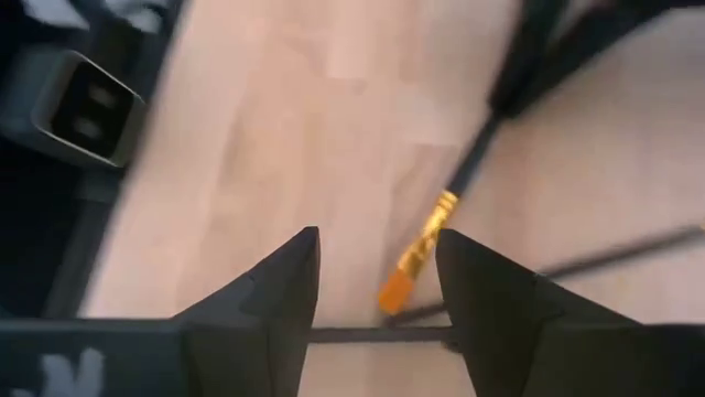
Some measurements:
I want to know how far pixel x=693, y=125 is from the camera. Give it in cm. 15.5 cm
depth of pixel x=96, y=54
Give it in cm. 17.9 cm
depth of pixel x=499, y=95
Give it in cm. 17.0 cm
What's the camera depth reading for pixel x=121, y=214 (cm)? 19.6 cm
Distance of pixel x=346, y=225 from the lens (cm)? 17.1 cm
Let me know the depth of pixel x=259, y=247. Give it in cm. 17.6 cm
